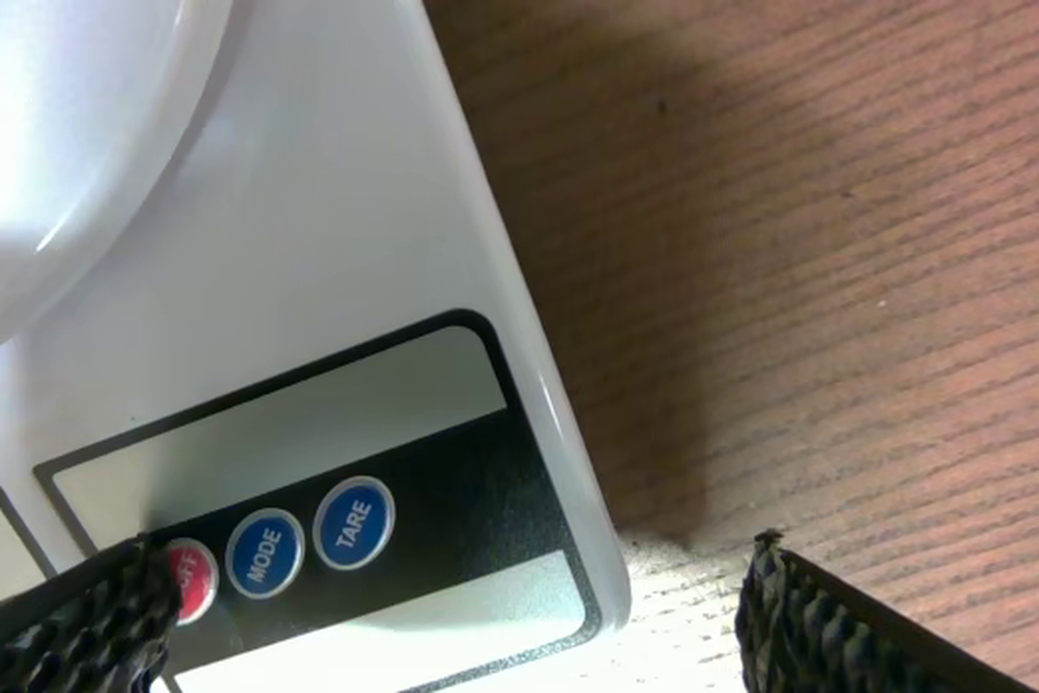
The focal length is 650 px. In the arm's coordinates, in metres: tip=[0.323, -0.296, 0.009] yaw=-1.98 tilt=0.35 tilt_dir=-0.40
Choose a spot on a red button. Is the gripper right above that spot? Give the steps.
Red button: pixel (194, 566)
Spot straight below the gripper: (456, 586)
Error right in the image ≈ -0.039 m
Error up in the image ≈ 0.003 m
Image right, in the arm's axes = (cos(yaw), sin(yaw)) = (cos(-1.98), sin(-1.98)) = (-0.398, -0.917)
Image up, in the arm's axes = (-sin(yaw), cos(yaw)) = (0.917, -0.398)
Move = error right * image right + error up * image up = -0.039 * (-0.398, -0.917) + 0.003 * (0.917, -0.398) = (0.018, 0.035) m
New position = tip + move = (0.323, -0.296) + (0.018, 0.035) = (0.341, -0.261) m
Length of the move = sqrt(0.018^2 + 0.035^2) = 0.039 m
Lined up (within 0.02 m)? 0.039 >= 0.02, so no
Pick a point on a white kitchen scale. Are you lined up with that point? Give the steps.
White kitchen scale: pixel (279, 401)
Spot straight below the gripper: (456, 586)
Error right in the image ≈ -0.025 m
Error up in the image ≈ 0.027 m
Image right, in the arm's axes = (cos(yaw), sin(yaw)) = (cos(-1.98), sin(-1.98)) = (-0.398, -0.917)
Image up, in the arm's axes = (-sin(yaw), cos(yaw)) = (0.917, -0.398)
Move = error right * image right + error up * image up = -0.025 * (-0.398, -0.917) + 0.027 * (0.917, -0.398) = (0.035, 0.012) m
New position = tip + move = (0.323, -0.296) + (0.035, 0.012) = (0.358, -0.284) m
Length of the move = sqrt(0.035^2 + 0.012^2) = 0.037 m
Lined up (within 0.02 m)? 0.037 >= 0.02, so no
